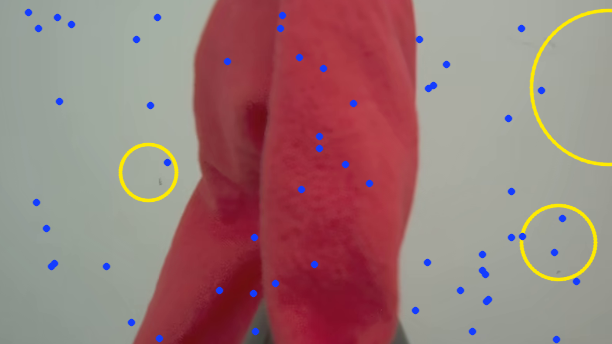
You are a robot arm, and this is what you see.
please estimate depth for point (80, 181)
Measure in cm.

about 42.0cm

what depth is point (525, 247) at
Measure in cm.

about 46.4cm

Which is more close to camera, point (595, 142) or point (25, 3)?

point (25, 3)

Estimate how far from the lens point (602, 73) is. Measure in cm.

about 46.1cm

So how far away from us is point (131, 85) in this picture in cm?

about 41.0cm

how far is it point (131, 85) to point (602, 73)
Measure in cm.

about 57.0cm

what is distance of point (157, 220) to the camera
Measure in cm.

about 43.2cm

